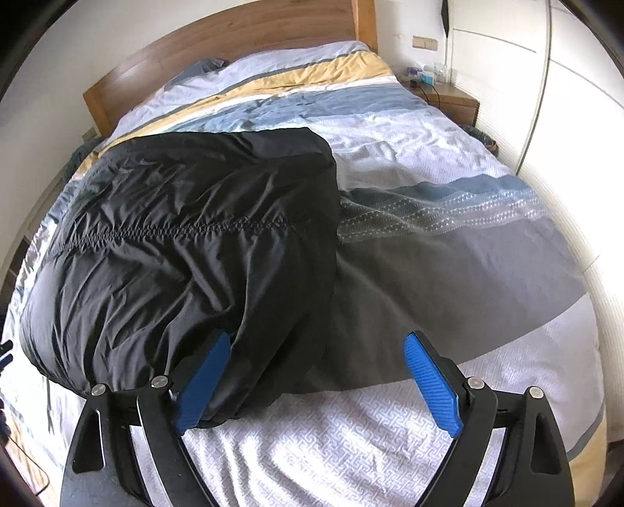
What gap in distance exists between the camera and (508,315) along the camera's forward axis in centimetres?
19.0

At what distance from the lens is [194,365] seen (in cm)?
7.6

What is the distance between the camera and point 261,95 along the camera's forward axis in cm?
71.0

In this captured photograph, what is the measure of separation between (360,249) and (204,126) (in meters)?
0.683

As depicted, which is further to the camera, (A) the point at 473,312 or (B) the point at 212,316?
(A) the point at 473,312

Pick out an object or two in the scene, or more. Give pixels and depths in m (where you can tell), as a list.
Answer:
- bedside table (449,97): 0.826 m
- wooden headboard (219,43)
- jacket (187,242)

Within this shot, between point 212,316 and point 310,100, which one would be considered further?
point 310,100

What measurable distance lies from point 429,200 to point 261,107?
612 mm

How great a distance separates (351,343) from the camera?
0.659 ft

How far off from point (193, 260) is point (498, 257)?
31.3 centimetres

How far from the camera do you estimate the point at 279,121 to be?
0.509m

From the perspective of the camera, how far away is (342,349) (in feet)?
0.651

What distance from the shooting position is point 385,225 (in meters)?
0.267

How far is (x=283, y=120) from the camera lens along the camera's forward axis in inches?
20.03

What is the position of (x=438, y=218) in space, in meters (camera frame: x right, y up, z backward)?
(0.155, 0.060, -0.268)

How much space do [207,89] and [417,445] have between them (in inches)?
50.21

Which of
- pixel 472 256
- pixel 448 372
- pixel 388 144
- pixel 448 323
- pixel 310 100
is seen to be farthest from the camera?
pixel 310 100

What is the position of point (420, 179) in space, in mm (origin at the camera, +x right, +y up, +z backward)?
(159, 133, -321)
